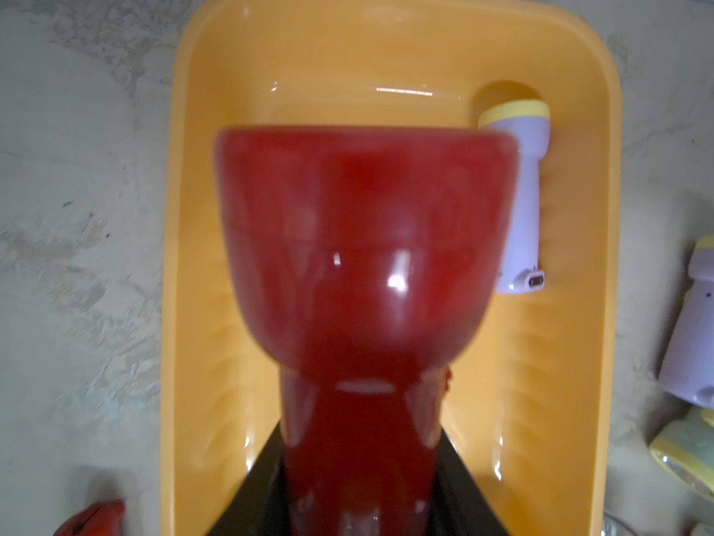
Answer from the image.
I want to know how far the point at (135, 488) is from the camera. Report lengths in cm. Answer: 23.2 centimeters
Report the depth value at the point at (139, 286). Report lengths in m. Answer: 0.227 meters
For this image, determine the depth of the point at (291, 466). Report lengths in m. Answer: 0.066 meters
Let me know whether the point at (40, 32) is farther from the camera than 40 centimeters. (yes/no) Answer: no
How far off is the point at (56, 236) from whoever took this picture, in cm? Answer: 22.3 centimeters
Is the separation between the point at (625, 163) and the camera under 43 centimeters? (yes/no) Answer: yes
